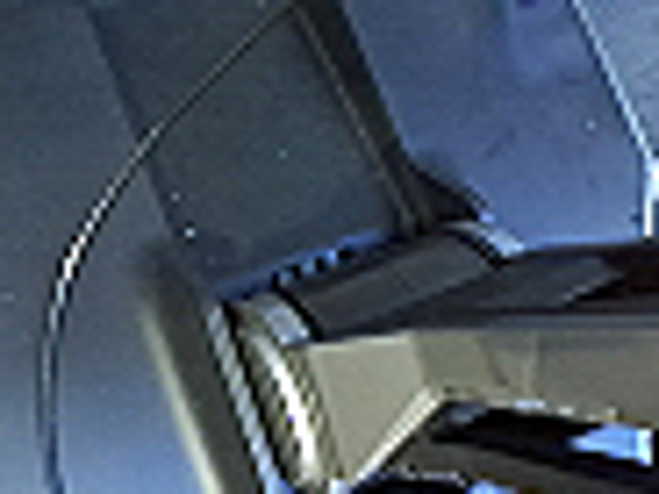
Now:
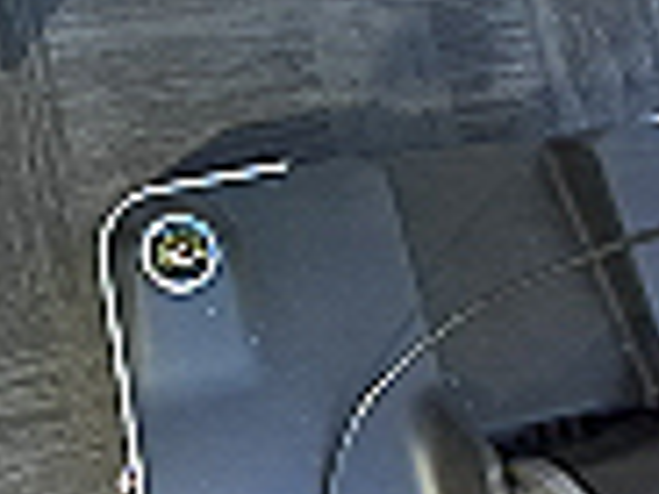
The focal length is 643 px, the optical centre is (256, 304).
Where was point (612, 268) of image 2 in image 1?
[359, 97]
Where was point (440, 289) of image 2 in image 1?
[172, 140]
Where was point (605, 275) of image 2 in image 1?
[354, 106]
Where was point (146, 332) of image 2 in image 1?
out of view
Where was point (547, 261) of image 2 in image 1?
[291, 97]
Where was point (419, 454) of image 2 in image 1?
[147, 315]
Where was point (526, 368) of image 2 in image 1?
[274, 212]
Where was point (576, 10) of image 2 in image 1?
out of view
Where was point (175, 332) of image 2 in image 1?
out of view
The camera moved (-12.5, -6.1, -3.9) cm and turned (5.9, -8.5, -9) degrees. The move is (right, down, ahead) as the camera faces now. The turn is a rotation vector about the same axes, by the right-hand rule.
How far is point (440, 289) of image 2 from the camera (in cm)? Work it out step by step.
In image 1: (172, 140)
Lens distortion: small
Corrected for the turn = (172, 140) rotated by (-5.9, 8.5, 9) degrees = (289, 206)
Parallax in x = 289 - 440 = -151 px
Pixels from centre = 289 - 256 = 33 px
Depth = (focal length × move right - pixels from centre × move ahead) / parallax = (643 × (-12.5) - 33 × (-3.9)) / (-151) = (-8037.5 - (-128.7)) / (-151) = -7908.8 / (-151) = 52.4 cm
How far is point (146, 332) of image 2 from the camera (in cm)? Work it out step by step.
In image 1: out of view, so can't triangulate
Depth by eye ≈ 43.5 cm
